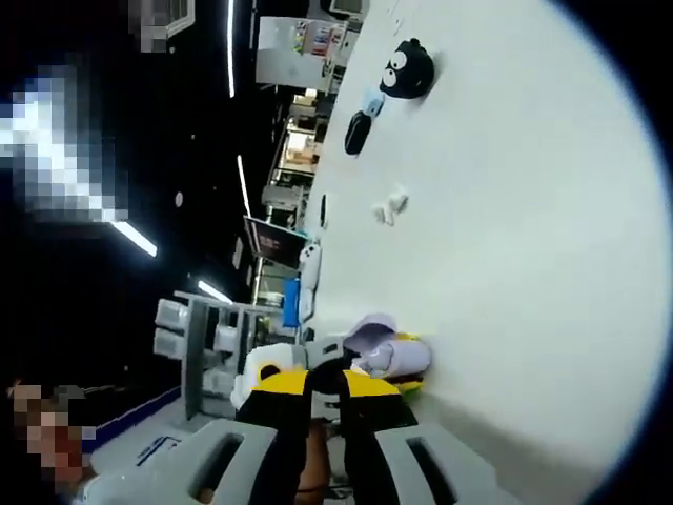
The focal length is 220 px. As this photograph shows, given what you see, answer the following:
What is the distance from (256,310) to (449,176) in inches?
85.83

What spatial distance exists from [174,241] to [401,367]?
11.318 ft

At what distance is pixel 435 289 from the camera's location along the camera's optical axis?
140 mm

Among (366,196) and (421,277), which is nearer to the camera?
(421,277)

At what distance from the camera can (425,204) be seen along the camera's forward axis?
16.2 cm

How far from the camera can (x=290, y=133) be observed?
5.093m

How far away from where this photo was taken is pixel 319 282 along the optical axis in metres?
0.625

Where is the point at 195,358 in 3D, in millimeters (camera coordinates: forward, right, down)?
(1926, -1438, 997)

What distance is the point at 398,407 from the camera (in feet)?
0.229

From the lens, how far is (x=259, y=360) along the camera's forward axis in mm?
202

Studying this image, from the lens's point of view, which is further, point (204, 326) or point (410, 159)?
point (204, 326)

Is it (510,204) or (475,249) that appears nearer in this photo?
(510,204)

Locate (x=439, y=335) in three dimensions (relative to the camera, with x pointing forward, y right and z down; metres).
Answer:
(0.129, 0.073, 0.046)

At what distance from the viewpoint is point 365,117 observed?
31.0 cm

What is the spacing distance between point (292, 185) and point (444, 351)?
6.508 meters

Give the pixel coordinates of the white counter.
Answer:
(526, 274)

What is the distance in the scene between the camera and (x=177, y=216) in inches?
103.67

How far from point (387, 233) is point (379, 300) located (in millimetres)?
72
